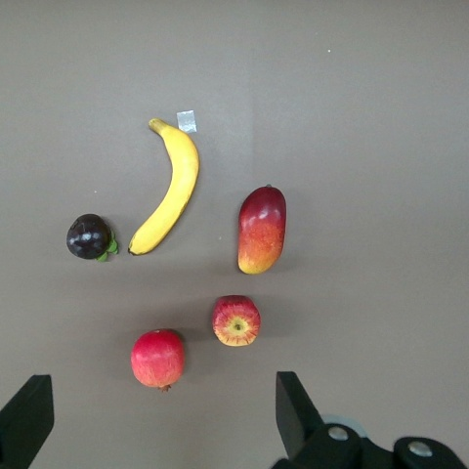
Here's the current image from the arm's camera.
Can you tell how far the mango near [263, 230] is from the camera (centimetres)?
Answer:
Roughly 49.4cm.
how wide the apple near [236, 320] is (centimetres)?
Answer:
Maybe 6.5cm.
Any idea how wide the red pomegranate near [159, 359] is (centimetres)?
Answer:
7.7cm wide.
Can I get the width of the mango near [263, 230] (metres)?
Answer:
My estimate is 0.062m.
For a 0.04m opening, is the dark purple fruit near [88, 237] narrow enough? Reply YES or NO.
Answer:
NO.
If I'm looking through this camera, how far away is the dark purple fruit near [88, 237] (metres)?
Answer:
0.503m.
